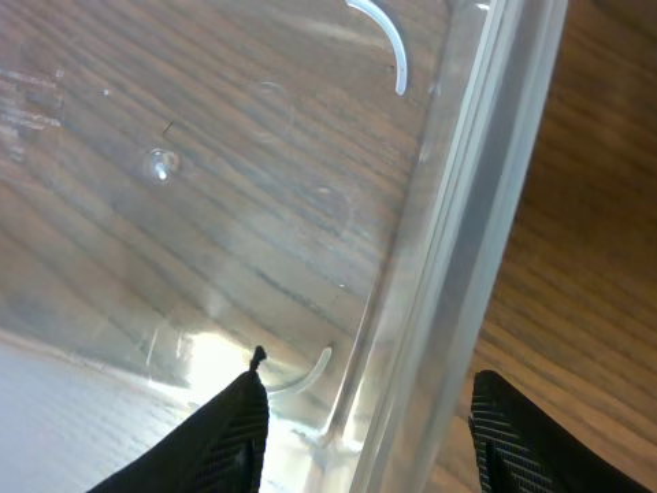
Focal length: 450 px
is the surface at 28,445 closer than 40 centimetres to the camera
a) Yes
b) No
a) Yes
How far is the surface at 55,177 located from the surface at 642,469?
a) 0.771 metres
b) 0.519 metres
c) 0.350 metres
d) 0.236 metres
d) 0.236 metres
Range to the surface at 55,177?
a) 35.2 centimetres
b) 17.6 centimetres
b) 17.6 centimetres
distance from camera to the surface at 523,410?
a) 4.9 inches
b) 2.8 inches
b) 2.8 inches
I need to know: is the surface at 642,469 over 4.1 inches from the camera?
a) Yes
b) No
a) Yes
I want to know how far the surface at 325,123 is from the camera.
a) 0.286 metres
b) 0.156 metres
b) 0.156 metres
